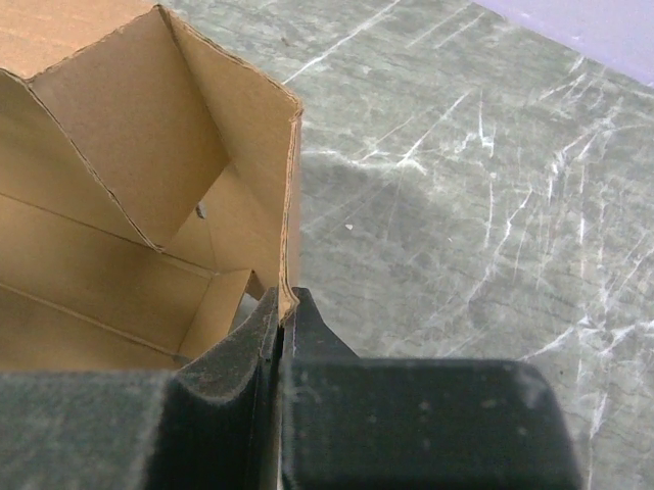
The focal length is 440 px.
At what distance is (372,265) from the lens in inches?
12.61

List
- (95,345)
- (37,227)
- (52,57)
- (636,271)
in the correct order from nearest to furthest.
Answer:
(52,57)
(95,345)
(37,227)
(636,271)

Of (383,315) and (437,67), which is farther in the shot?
(437,67)

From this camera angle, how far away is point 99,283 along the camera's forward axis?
0.921 feet

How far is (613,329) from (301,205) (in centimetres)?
24.1

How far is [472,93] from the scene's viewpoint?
0.39 m

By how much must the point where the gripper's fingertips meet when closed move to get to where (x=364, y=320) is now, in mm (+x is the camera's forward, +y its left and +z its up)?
(157, -38, -33)

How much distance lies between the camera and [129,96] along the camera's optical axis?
0.14 meters

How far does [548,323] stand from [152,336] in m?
0.27

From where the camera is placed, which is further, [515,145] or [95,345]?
[515,145]

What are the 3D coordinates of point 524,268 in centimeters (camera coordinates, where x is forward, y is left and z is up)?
(33.2, -14.5, -1.8)

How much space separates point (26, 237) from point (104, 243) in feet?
0.17

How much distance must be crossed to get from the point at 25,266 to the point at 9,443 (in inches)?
12.02

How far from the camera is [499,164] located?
1.192 ft

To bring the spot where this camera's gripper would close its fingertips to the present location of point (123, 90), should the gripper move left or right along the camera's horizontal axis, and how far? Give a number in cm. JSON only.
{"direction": "left", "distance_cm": 5.3}

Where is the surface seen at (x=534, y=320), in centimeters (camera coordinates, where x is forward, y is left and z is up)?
(31.9, -14.7, -5.3)

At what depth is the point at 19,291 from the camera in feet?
0.90

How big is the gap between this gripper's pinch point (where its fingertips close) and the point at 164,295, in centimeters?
16.2

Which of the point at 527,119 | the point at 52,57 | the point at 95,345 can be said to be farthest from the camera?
the point at 527,119

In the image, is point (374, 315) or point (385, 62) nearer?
point (374, 315)

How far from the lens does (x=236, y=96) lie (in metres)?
0.15

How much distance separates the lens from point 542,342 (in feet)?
1.03

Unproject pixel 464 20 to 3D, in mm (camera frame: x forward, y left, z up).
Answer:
(418, -129, 210)

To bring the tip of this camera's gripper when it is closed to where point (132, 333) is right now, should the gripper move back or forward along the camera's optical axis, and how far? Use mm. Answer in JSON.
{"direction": "forward", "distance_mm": 123}

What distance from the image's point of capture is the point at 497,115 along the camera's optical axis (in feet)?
1.25

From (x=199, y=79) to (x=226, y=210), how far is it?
0.08 meters

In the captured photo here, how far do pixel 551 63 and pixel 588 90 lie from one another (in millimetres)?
40
